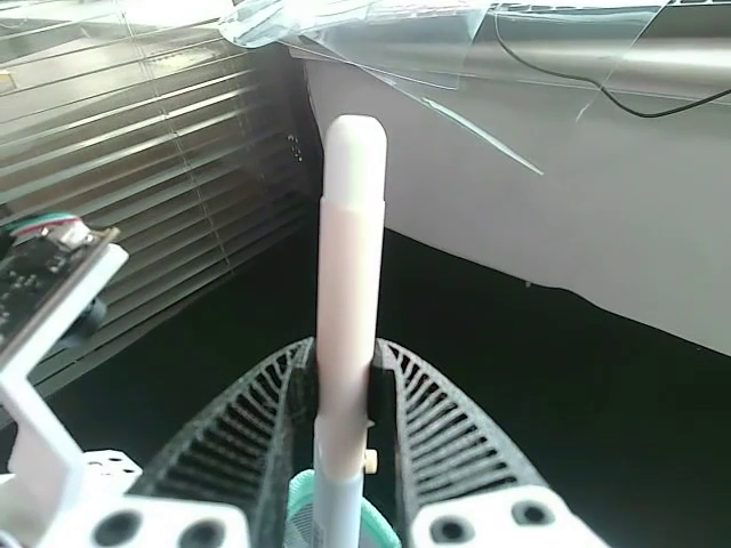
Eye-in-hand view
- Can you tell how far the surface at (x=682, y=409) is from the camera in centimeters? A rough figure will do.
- 48 centimetres or so.
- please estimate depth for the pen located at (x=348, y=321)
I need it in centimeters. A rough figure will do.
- It's 12 centimetres away.
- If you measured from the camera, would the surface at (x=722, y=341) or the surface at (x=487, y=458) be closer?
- The surface at (x=487, y=458) is nearer the lens.
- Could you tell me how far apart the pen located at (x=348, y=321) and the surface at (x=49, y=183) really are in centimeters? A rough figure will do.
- Straight line: 59 centimetres.
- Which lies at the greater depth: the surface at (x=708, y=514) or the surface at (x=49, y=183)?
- The surface at (x=49, y=183) is further.
